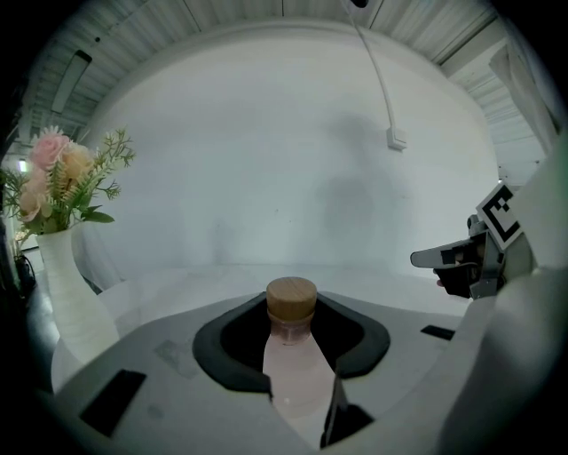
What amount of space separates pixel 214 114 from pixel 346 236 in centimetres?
78.2

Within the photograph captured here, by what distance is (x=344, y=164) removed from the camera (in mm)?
473

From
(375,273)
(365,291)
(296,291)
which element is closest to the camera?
(296,291)

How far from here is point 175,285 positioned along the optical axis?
30.1cm

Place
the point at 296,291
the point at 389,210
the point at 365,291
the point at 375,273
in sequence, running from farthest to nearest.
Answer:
the point at 389,210
the point at 375,273
the point at 365,291
the point at 296,291

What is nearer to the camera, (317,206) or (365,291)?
(365,291)

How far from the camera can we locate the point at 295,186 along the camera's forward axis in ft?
1.603

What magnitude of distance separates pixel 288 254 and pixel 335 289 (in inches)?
8.80

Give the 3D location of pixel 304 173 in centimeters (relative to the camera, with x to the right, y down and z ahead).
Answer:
(7.0, -20.3, 48.2)

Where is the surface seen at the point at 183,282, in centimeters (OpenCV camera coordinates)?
(-30.9, 16.4, 32.8)

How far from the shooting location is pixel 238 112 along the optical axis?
448 mm

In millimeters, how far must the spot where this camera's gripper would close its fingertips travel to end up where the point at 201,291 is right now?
322

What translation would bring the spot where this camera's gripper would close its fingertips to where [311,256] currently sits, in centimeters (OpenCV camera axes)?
(9.3, 6.1, 40.7)

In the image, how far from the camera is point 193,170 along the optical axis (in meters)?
0.484

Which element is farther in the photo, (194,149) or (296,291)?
(194,149)

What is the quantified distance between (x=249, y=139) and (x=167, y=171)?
428 mm

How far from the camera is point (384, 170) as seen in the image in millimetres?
469

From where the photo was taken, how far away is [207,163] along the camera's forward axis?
48.0 cm

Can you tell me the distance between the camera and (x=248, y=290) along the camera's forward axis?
1.107 ft

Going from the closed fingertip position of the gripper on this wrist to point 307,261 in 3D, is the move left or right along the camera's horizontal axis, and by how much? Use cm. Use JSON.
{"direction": "right", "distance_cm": 7.6}

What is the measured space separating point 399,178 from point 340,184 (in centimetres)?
30.0

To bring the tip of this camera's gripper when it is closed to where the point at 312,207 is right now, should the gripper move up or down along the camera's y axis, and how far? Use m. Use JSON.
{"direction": "up", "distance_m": 0.129}

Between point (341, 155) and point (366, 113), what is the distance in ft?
0.882

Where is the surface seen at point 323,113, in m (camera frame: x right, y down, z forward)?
(0.154, -0.472, 0.444)

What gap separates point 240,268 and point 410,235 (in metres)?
0.759

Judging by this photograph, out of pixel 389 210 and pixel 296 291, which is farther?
pixel 389 210

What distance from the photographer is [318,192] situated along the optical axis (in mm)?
490
